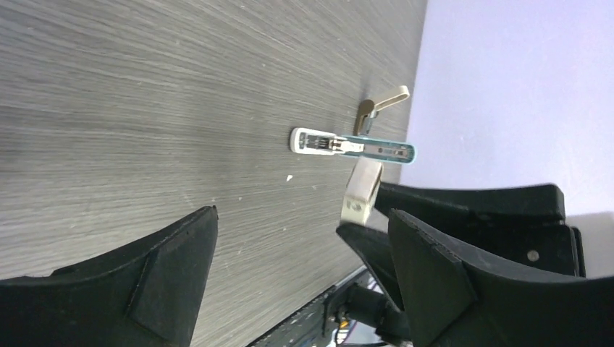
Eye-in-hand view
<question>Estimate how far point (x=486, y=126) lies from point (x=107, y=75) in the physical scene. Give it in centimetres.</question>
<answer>77.4 centimetres</answer>
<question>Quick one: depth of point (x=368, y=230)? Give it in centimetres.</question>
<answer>18.9 centimetres</answer>
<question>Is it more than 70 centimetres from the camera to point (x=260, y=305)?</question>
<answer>no</answer>
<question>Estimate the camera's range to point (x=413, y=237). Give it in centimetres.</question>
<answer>11.2 centimetres</answer>
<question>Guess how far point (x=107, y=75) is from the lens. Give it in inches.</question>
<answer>7.3 inches</answer>
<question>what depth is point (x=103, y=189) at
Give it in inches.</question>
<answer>7.6 inches</answer>
